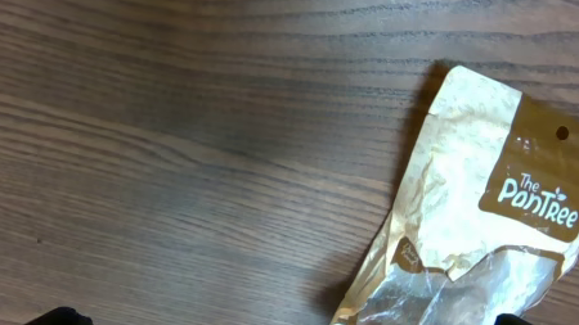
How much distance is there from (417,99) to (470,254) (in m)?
0.096

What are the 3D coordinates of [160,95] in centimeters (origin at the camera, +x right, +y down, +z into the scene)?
(-7.5, -3.8, 24.2)

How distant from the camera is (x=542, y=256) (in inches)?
9.58

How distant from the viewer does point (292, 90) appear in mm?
241

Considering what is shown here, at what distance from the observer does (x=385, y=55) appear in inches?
9.17

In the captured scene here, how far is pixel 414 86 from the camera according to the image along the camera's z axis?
0.783 ft

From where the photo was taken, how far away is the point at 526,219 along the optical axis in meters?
0.230

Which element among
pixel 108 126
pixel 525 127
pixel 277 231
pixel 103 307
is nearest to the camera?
pixel 525 127

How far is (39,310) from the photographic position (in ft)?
0.988

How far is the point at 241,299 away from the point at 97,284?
0.104 m

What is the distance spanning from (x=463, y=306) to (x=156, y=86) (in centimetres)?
22.9

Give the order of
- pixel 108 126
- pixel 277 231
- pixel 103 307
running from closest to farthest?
pixel 108 126
pixel 277 231
pixel 103 307

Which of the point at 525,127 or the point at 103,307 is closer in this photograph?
the point at 525,127

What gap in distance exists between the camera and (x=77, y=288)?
0.293m

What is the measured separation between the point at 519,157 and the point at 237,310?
0.208 meters

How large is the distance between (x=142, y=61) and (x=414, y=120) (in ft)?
0.522

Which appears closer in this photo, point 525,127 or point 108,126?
point 525,127

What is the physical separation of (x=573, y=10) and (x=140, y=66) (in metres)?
0.234

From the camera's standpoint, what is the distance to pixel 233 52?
0.233m

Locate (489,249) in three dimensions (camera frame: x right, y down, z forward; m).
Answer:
(0.116, 0.051, 0.240)

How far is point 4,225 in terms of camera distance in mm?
275

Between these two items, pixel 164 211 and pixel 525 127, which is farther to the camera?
pixel 164 211

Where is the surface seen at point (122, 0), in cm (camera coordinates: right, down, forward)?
(-8.9, -8.6, 22.5)
